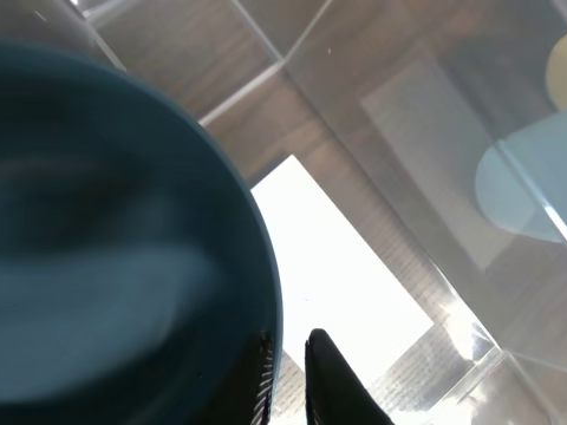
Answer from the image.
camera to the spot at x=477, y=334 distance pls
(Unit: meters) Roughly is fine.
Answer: 0.23 m
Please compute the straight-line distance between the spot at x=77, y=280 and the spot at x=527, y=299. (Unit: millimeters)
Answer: 246 mm
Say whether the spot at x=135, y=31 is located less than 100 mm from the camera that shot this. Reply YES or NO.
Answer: NO
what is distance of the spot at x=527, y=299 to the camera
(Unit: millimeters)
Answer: 233 mm
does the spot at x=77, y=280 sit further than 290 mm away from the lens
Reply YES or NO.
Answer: NO
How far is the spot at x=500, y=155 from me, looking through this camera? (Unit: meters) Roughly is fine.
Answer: 0.23 m
